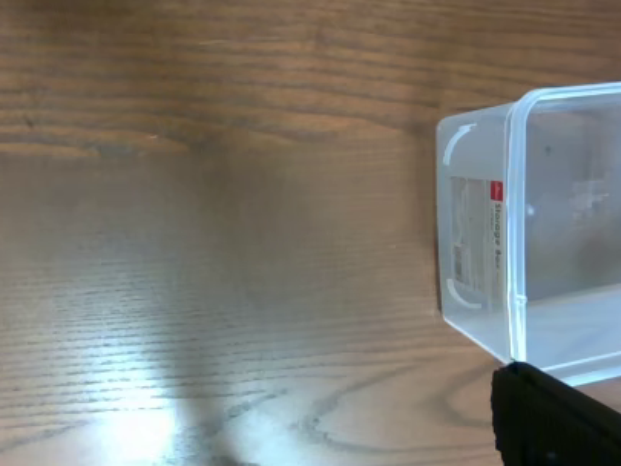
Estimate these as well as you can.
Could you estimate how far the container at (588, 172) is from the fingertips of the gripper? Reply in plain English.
approx 17.0 in

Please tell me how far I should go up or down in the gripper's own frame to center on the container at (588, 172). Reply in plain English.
The gripper should go 3.1 in down.

